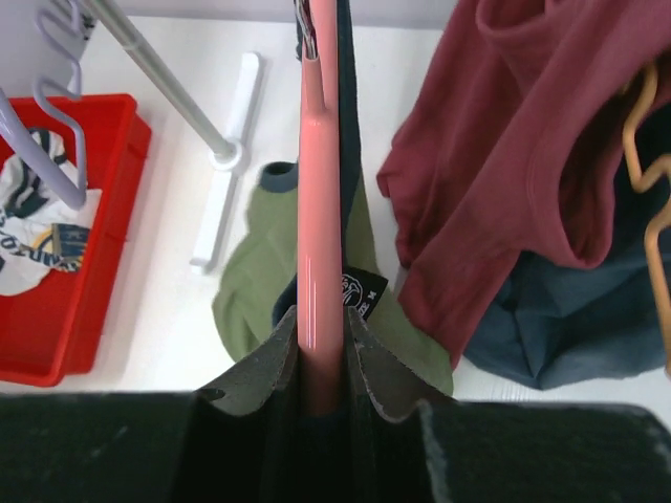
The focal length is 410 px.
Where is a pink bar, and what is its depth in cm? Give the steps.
Position in the image: (320, 271)
Edge pixels: (299, 207), (339, 207)
Apparent span = 339 - 299 = 40 px
Real span: about 1.1 cm
Depth = focal length * real span / apparent span = 410 * 1.1 / 40 = 11.3 cm
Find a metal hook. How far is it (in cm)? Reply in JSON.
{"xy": [304, 16], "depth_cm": 12.5}
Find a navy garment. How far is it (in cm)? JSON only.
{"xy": [560, 325], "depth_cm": 39.2}
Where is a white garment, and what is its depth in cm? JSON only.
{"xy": [40, 230], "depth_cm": 59.3}
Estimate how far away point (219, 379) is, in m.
0.08
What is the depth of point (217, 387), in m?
0.08
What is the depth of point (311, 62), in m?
0.12
